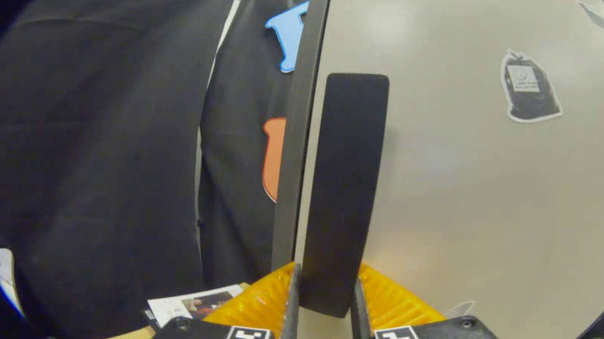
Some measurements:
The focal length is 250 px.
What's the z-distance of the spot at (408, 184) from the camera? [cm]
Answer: Maybe 12.3cm.
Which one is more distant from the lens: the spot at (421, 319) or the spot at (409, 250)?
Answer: My answer is the spot at (409, 250).
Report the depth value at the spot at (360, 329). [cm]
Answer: It's roughly 6.6cm from the lens.
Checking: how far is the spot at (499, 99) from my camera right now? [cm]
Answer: It's about 9.7cm away.
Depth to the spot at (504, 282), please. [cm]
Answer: 9.3cm from the camera.
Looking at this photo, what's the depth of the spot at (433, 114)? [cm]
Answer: The depth is 11.6cm.
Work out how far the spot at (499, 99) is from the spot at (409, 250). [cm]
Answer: Roughly 11.3cm in a straight line.
